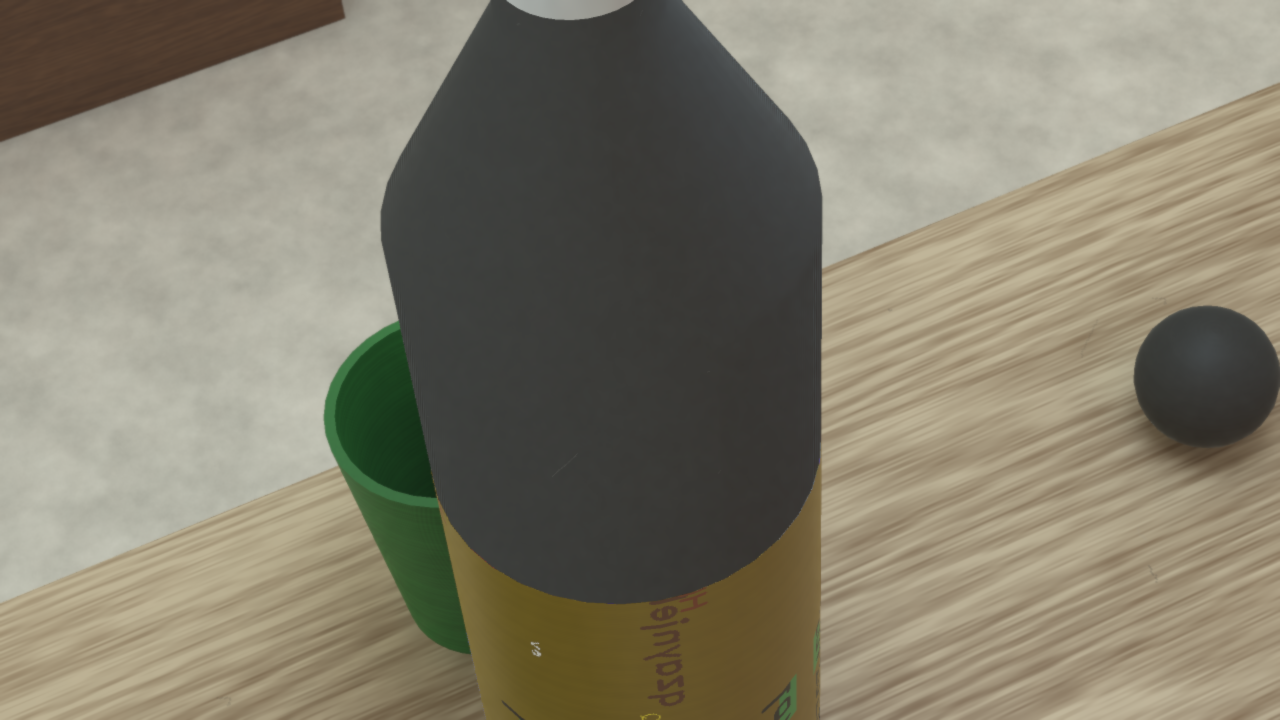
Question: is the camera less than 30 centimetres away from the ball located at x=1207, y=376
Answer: No.

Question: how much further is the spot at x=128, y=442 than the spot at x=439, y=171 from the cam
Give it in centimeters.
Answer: 147.2

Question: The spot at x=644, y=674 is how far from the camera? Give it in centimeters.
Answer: 50.5

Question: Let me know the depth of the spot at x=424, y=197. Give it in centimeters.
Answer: 43.0

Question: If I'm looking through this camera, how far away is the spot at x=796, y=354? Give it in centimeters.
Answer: 45.1

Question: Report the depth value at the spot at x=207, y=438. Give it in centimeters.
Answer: 189.5

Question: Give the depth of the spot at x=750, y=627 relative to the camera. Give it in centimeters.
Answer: 50.6

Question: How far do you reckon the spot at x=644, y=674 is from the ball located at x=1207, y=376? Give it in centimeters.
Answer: 23.5

